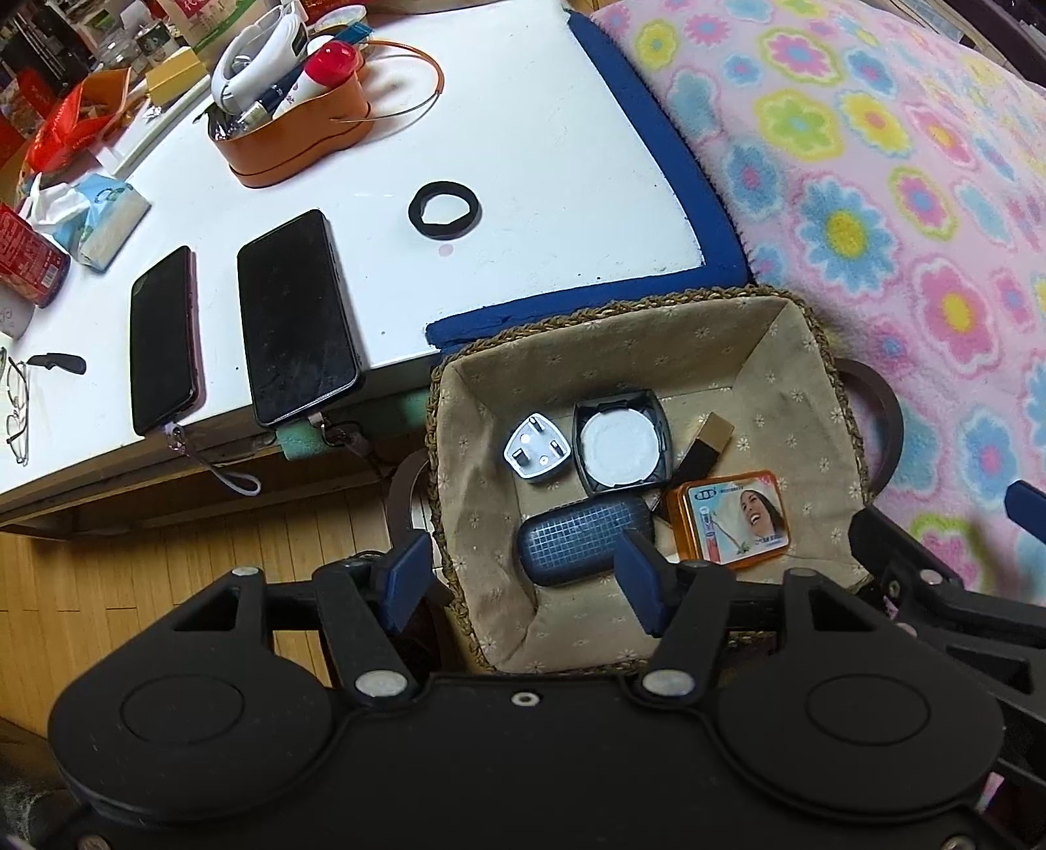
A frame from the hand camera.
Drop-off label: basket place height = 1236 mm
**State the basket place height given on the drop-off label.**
The basket place height is given as 1236 mm.

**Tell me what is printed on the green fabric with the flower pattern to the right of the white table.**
The flower-patterned fabric is mainly pink, not green, and it is printed with flowers in colours such as blue, yellow and pink.

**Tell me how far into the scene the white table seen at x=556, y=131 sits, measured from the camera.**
337 millimeters

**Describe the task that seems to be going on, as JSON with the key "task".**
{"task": "using a gripper to pick up or place small items in a fabric-lined basket"}

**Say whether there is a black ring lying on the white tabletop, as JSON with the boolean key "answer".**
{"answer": true}

